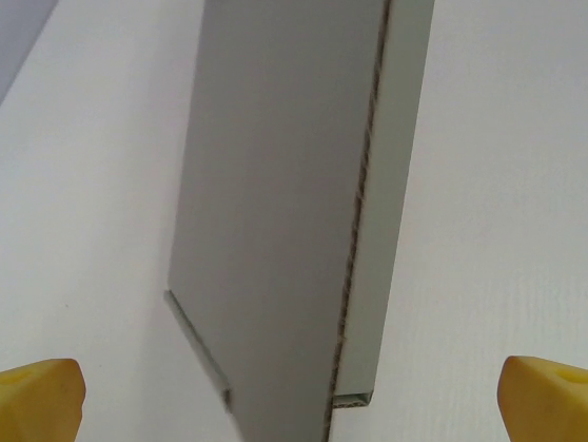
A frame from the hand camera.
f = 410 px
**Does the gap between the lens and point (409, 277) exceed 19 in? Answer yes or no.**
No

**Please determine how far apart point (190, 24) and point (531, 111) are.**
Approximately 12 in

**For the log: distance between point (85, 187) and point (493, 418)?**
Approximately 13 in

**Which is the far one, point (141, 139) or point (531, 111)?**
Point (141, 139)

**what is distance of point (493, 418) to the camera**
Approximately 8 in

**What's the range from the camera to point (190, 24)?**
Approximately 16 in

**Guess how far point (135, 12) is from the lens.**
Approximately 18 in

**Give me the range from the camera to point (85, 187).**
Approximately 14 in

